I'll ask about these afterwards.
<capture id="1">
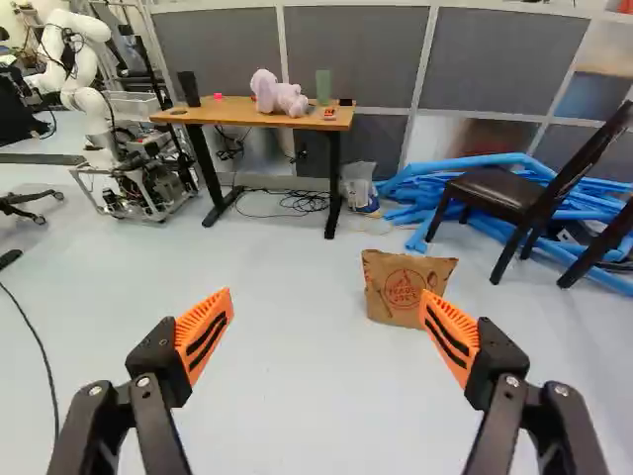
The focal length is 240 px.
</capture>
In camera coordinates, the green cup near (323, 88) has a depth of 132 cm.
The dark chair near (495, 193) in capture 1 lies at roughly 116 cm from the camera.
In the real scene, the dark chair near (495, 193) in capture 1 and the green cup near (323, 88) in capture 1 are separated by 106 cm, point to point.
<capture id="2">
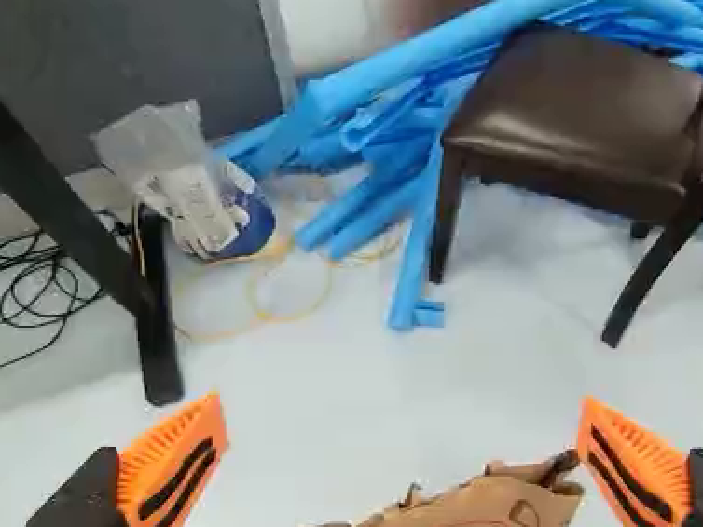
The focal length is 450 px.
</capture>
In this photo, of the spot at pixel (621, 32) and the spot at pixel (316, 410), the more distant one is the spot at pixel (621, 32).
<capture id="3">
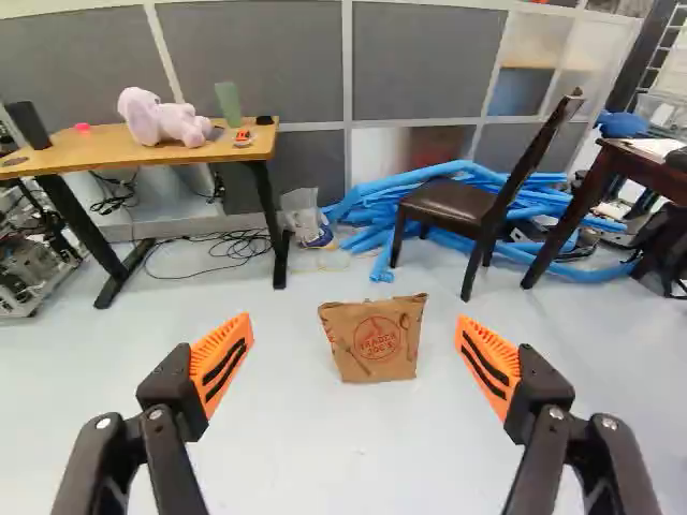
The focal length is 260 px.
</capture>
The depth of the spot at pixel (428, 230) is 171 cm.
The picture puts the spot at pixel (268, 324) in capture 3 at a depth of 123 cm.
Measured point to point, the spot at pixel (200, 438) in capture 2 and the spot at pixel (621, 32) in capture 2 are 139 cm apart.
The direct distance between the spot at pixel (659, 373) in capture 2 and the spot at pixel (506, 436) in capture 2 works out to 38 cm.
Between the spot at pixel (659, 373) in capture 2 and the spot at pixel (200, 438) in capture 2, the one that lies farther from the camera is the spot at pixel (659, 373) in capture 2.
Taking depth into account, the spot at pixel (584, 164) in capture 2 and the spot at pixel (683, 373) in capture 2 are 57 cm apart.
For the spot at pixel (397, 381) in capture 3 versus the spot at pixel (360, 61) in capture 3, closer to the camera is the spot at pixel (397, 381) in capture 3.
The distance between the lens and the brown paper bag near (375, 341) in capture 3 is 97 cm.
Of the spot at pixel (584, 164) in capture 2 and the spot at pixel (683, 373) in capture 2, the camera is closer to the spot at pixel (584, 164) in capture 2.
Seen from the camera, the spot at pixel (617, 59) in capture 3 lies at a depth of 149 cm.
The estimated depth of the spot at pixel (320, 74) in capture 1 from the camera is 127 cm.
